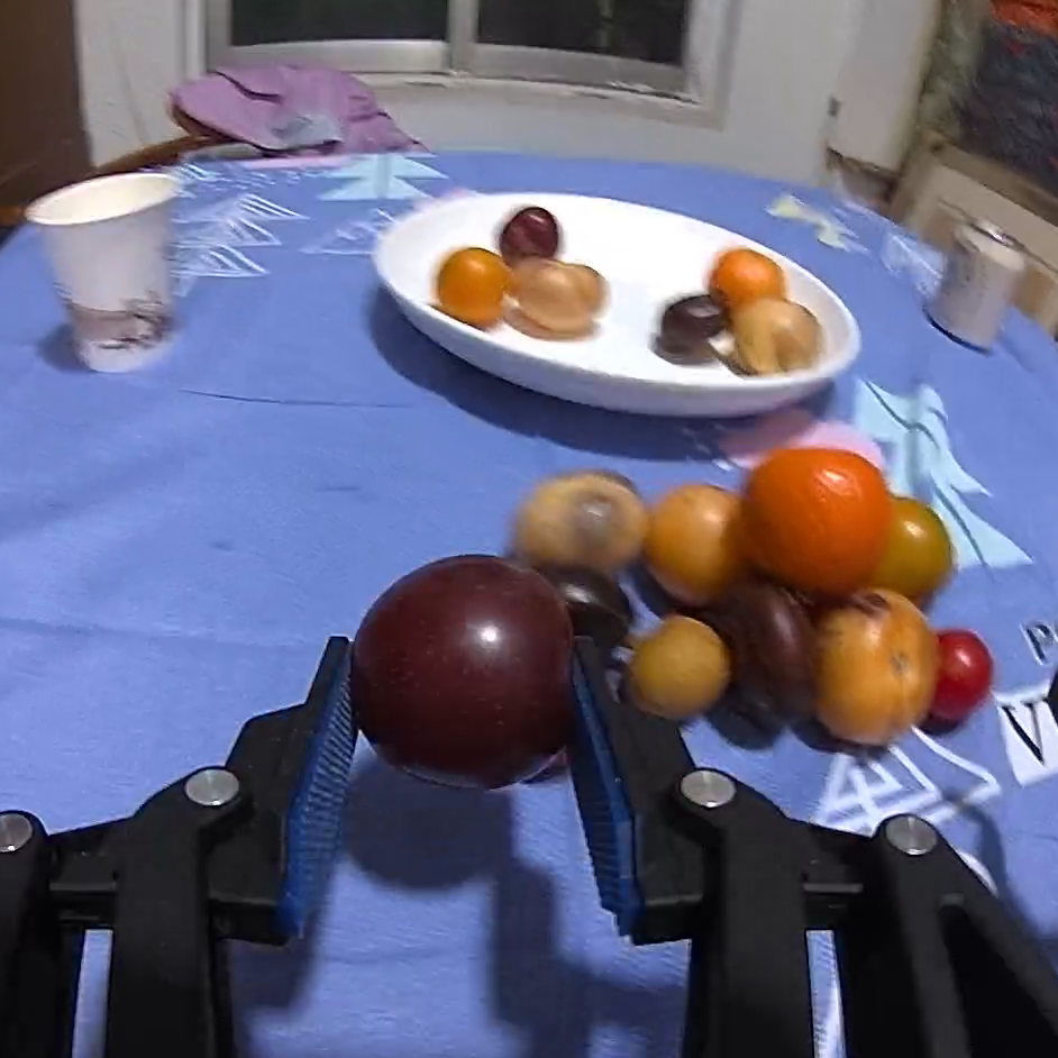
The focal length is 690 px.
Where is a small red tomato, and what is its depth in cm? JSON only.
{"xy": [963, 673], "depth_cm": 16.4}
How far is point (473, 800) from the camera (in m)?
0.161
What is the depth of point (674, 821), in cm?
7.3
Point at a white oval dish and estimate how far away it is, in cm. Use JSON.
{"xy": [614, 373], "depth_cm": 24.8}
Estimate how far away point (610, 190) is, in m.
0.566
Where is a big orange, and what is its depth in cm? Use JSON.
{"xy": [819, 519], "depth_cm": 15.8}
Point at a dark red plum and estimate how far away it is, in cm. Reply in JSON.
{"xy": [465, 687], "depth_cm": 10.0}
